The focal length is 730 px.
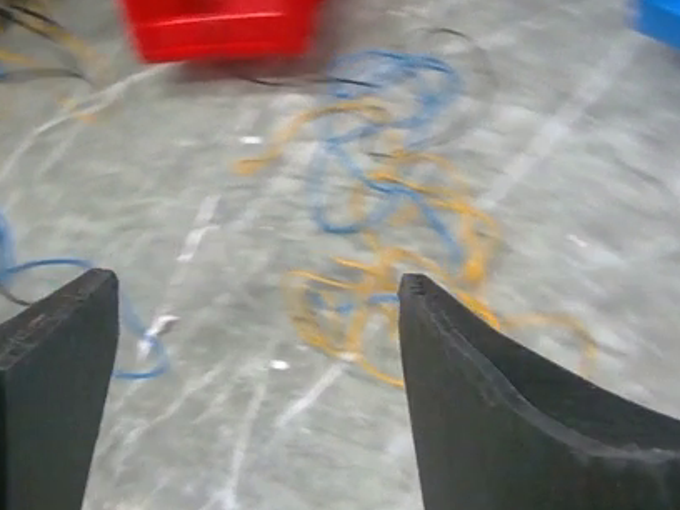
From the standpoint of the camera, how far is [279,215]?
0.434 m

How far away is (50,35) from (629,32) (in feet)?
1.331

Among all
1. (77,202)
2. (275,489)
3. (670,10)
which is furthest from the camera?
(77,202)

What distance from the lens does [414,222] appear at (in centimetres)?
40.9

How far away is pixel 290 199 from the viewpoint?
1.428ft

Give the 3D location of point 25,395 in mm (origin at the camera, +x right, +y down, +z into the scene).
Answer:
(-42, 19, 95)

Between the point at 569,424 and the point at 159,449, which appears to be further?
the point at 159,449

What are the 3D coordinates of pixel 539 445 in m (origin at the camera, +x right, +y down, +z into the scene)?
(0.018, 0.018, 0.070)

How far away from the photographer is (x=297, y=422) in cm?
39.9

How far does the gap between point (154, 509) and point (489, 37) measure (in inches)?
13.07

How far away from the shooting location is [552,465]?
0.067m

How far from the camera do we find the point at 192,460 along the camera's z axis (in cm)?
41.0

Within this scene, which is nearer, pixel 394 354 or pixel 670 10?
pixel 670 10

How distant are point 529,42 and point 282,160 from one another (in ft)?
0.526

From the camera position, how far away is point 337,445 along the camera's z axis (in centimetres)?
38.9

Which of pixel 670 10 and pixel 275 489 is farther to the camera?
pixel 275 489

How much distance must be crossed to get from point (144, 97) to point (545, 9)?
0.875 feet

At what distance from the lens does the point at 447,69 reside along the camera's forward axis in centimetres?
42.7

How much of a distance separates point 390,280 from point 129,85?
239mm

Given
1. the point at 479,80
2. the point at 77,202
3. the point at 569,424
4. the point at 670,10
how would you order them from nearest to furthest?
the point at 569,424 → the point at 670,10 → the point at 479,80 → the point at 77,202

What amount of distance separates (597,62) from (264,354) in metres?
0.246

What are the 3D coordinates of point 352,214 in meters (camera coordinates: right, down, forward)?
(0.006, -0.024, 0.421)

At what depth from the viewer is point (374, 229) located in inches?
16.32
